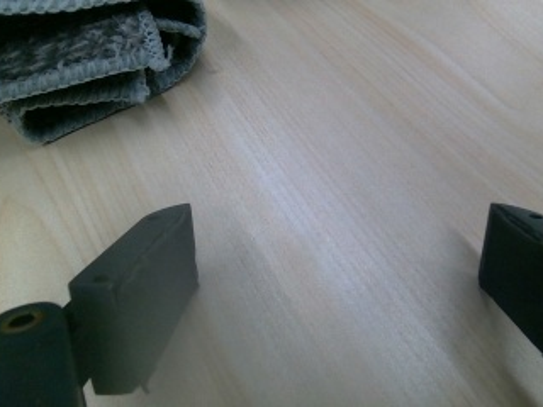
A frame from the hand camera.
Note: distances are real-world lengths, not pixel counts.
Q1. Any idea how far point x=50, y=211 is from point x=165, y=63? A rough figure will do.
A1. approx. 59 mm

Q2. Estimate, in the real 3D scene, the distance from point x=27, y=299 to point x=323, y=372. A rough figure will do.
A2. approx. 82 mm

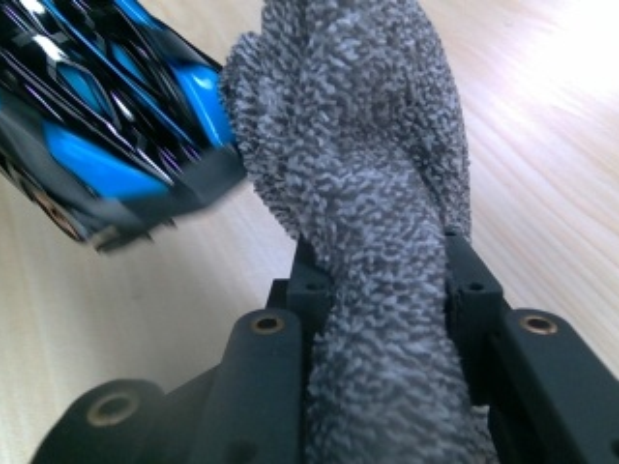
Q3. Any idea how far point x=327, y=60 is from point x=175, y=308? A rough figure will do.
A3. approx. 143 mm

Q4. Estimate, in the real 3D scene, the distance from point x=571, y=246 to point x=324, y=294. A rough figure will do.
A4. approx. 178 mm

